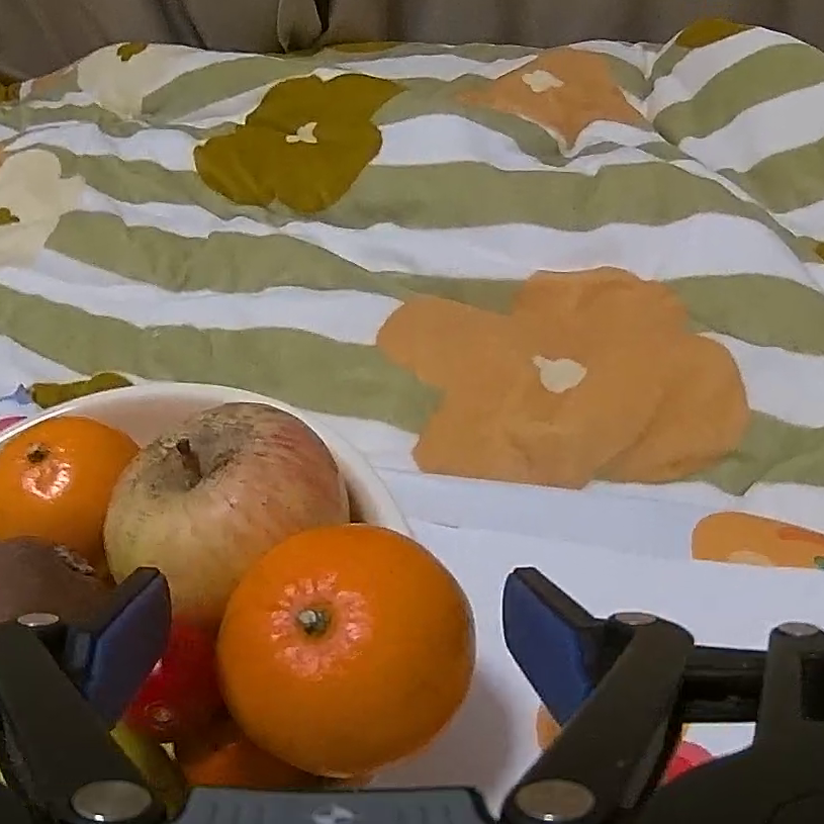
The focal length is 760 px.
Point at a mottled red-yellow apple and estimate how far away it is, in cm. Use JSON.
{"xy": [224, 513], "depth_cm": 18.9}
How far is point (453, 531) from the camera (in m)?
0.26
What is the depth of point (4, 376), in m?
0.68
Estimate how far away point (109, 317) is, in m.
0.71
